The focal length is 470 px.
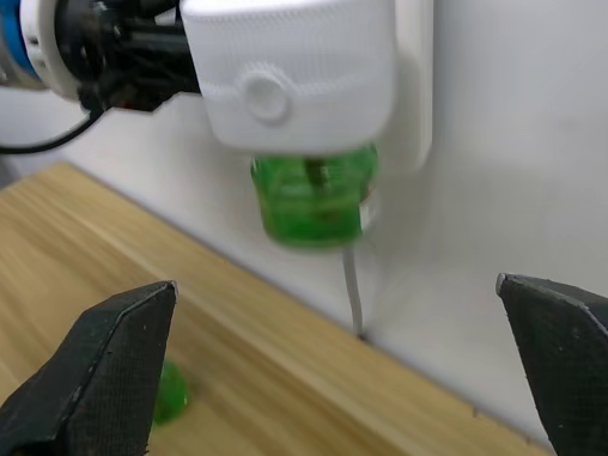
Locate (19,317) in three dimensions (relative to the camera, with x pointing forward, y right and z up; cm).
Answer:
(39.2, -24.4, -7.7)

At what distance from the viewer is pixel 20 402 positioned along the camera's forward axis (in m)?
0.061

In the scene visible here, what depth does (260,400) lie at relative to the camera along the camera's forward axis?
315 millimetres

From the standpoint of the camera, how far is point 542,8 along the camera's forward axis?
179 millimetres

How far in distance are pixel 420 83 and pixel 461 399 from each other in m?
0.211

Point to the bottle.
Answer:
(314, 200)

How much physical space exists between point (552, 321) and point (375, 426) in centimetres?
24.0

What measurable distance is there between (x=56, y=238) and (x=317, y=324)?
295mm

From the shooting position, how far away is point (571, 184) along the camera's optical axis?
0.687ft

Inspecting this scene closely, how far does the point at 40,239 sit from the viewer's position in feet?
1.566

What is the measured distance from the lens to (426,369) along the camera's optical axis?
0.345m

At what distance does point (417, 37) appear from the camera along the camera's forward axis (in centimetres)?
19.4

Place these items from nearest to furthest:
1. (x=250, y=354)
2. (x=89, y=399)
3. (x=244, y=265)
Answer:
(x=89, y=399) → (x=250, y=354) → (x=244, y=265)

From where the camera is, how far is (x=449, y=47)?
8.25 inches

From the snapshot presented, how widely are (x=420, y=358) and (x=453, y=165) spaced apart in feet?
0.545

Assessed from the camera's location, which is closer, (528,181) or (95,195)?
(528,181)

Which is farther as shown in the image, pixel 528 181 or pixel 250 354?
pixel 250 354

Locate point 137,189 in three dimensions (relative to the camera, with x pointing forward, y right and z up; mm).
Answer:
(522, -187, 42)
